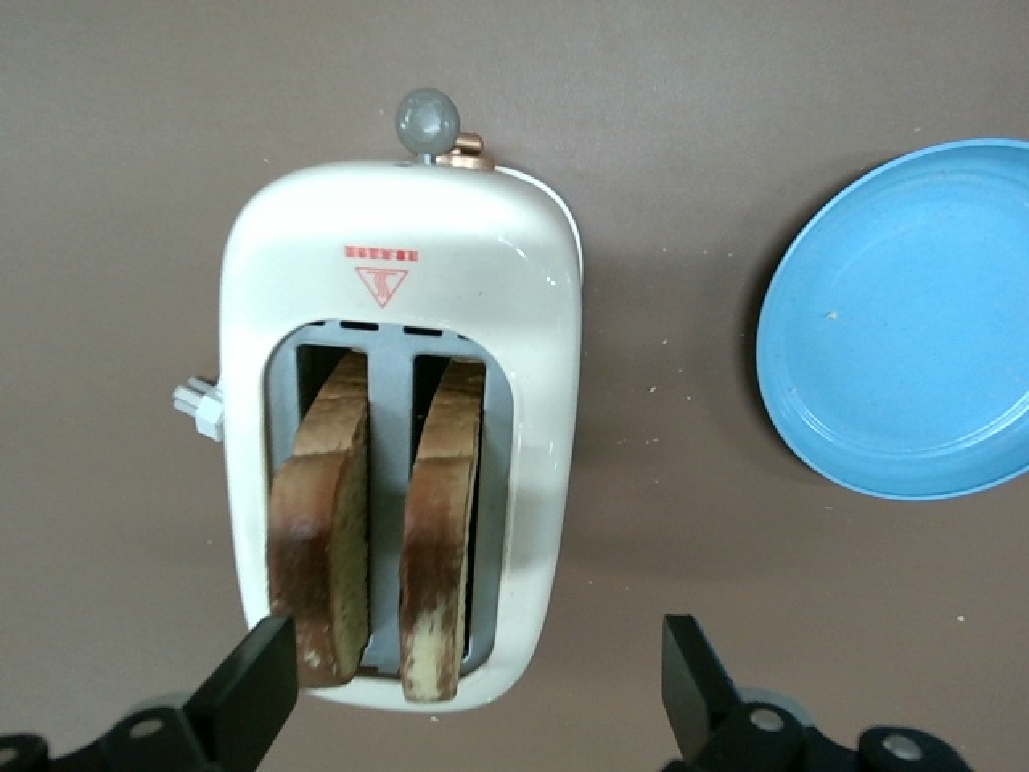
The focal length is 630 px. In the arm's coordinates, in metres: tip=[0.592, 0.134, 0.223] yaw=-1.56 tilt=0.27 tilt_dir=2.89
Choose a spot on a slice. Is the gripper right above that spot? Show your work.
Slice: pixel (441, 491)
Where the gripper would land: (504, 499)
Gap right in the image ≈ -0.016 m
Gap up in the image ≈ 0.022 m
Image right, in the arm's axes = (cos(yaw), sin(yaw)) = (cos(-1.56), sin(-1.56)) = (0.011, -1.000)
Image up, in the arm's axes = (-sin(yaw), cos(yaw)) = (1.000, 0.011)
Move = gap right × image right + gap up × image up = -0.016 × (0.011, -1.000) + 0.022 × (1.000, 0.011) = (0.022, 0.016) m
Target = tip + move = (0.592, 0.134) + (0.022, 0.016) = (0.614, 0.150) m
Distance to move = √(0.022² + 0.016²) = 0.027 m
Lined up (within 0.02 m)? 0.027 ≥ 0.02, so no
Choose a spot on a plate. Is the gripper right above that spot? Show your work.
Plate: pixel (894, 320)
Where the gripper would land: (504, 499)
Gap right in the image ≈ 0.207 m
Gap up in the image ≈ 0.031 m
Image right, in the arm's axes = (cos(yaw), sin(yaw)) = (cos(-1.56), sin(-1.56)) = (0.011, -1.000)
Image up, in the arm's axes = (-sin(yaw), cos(yaw)) = (1.000, 0.011)
Move = gap right × image right + gap up × image up = 0.207 × (0.011, -1.000) + 0.031 × (1.000, 0.011) = (0.033, -0.207) m
Target = tip + move = (0.592, 0.134) + (0.033, -0.207) = (0.625, -0.073) m
Distance to move = √(0.033² + (-0.207)²) = 0.210 m
Lined up (within 0.02 m)? 0.210 ≥ 0.02, so no
